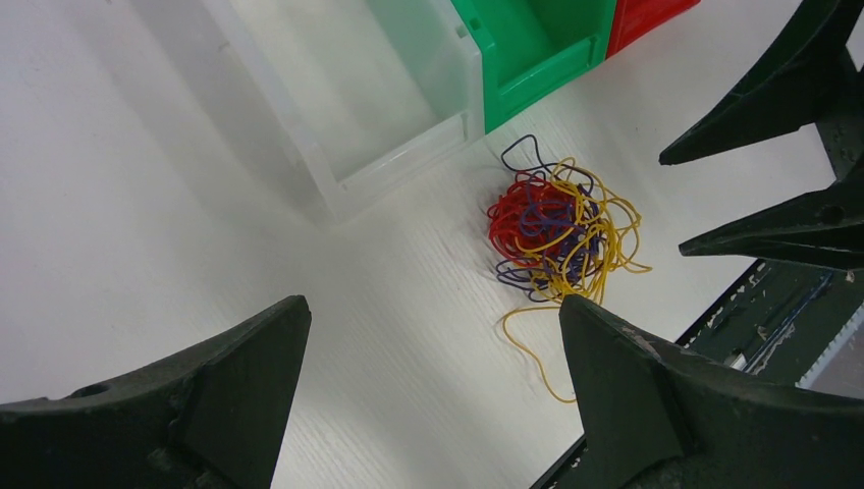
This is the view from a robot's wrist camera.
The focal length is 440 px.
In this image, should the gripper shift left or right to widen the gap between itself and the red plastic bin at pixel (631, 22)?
left
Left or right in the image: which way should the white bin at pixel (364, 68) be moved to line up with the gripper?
right
